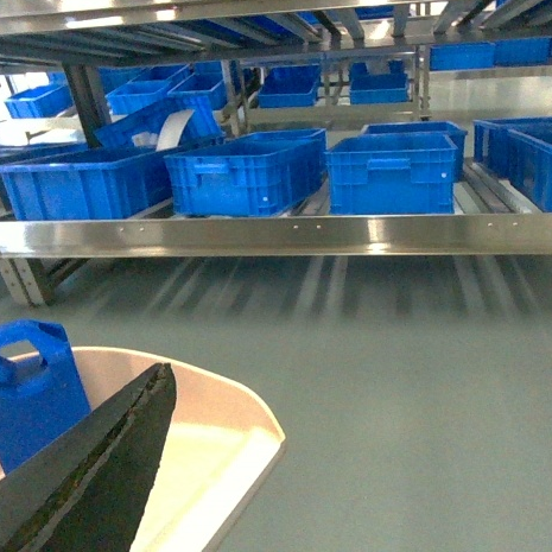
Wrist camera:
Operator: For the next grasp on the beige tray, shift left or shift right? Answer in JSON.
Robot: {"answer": "left"}
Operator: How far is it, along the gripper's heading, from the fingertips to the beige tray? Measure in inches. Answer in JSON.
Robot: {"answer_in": 4.1}
